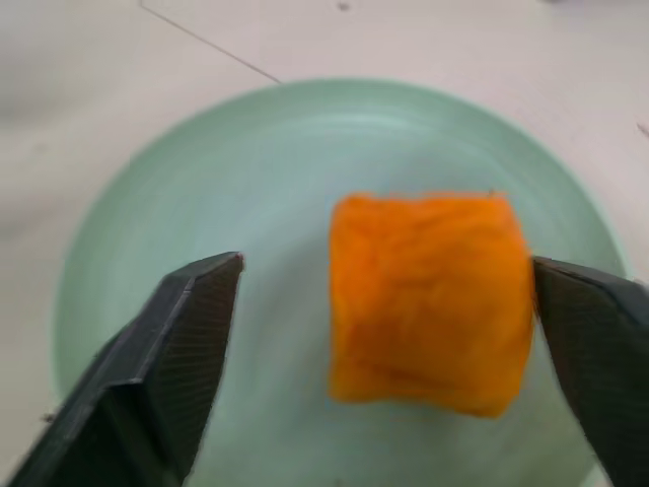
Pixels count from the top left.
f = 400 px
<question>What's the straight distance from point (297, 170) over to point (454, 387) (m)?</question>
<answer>approximately 0.132 m</answer>
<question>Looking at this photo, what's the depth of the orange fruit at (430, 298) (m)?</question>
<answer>approximately 0.096 m</answer>
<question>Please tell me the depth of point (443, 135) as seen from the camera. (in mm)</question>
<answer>approximately 203 mm</answer>
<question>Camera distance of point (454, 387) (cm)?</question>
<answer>approximately 9.3 cm</answer>
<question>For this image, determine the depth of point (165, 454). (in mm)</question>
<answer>approximately 65 mm</answer>
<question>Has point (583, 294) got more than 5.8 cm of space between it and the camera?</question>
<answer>yes</answer>
